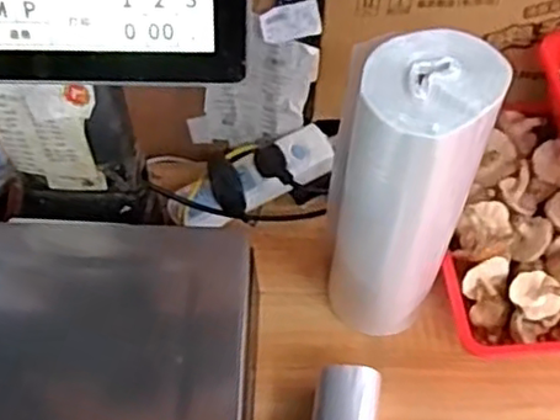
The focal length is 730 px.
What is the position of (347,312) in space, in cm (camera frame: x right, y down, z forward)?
(6.8, 10.4, 74.1)

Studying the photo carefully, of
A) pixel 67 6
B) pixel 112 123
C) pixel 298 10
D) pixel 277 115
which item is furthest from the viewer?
pixel 277 115

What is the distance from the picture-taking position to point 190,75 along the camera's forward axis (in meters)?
0.501

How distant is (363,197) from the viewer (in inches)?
24.63

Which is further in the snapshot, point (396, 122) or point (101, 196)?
point (101, 196)

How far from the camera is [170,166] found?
2.890 feet

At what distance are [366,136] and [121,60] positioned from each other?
0.195 m

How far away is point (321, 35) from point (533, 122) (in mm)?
250

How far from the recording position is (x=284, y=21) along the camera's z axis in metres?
0.735

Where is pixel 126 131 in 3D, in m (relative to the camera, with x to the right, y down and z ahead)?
(-0.143, -0.072, 0.677)

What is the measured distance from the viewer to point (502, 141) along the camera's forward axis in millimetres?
788

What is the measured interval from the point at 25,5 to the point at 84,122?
16.2 cm

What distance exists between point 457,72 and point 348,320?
0.292 m

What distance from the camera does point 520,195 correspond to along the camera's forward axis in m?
0.764

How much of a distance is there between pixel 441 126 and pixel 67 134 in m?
0.321

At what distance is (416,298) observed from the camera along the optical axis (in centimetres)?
71.6

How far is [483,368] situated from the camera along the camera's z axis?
2.383 feet

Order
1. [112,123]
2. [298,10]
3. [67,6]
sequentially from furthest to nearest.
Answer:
[298,10] → [112,123] → [67,6]

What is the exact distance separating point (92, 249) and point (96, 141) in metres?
0.145

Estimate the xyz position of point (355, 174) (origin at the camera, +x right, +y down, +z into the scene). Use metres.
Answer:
(0.061, -0.028, 0.622)

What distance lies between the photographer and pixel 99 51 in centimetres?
49.3

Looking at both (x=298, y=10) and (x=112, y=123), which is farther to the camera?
(x=298, y=10)
